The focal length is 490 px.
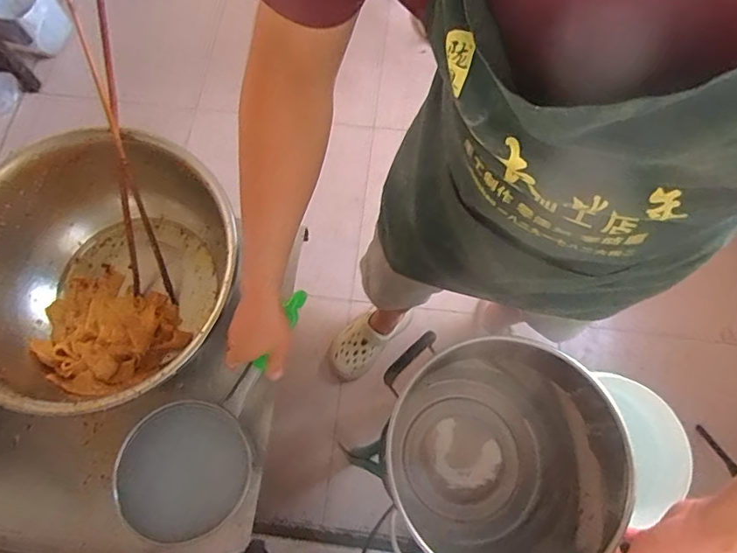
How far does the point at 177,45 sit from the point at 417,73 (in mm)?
1019

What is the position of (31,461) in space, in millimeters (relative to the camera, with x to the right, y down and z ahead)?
(-511, 280, 733)

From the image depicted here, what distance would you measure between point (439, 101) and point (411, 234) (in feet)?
0.697

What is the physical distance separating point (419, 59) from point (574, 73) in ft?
4.967

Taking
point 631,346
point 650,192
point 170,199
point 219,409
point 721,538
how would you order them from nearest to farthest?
point 650,192 < point 721,538 < point 219,409 < point 170,199 < point 631,346

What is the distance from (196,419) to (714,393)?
51.74 inches

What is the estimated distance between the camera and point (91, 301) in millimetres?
777

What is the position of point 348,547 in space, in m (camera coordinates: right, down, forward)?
(-0.045, 0.597, 1.079)

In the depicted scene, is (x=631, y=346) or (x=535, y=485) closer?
(x=535, y=485)

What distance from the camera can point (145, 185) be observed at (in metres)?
0.716

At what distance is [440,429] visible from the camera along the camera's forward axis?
30.58 inches

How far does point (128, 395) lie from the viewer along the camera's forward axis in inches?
23.21

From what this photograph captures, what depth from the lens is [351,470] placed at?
4.228ft

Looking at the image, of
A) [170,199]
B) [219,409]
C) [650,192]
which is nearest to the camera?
[650,192]

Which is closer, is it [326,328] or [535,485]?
[535,485]

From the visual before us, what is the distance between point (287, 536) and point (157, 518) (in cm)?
56.9

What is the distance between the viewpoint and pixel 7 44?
4.816 feet

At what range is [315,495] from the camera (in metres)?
1.230

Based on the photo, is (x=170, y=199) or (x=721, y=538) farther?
(x=170, y=199)

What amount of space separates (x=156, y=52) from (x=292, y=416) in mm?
1505

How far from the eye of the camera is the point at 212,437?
673 mm

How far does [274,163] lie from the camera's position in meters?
0.478

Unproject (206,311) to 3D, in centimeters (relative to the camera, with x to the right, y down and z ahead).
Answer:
(-26.4, 5.6, 79.3)
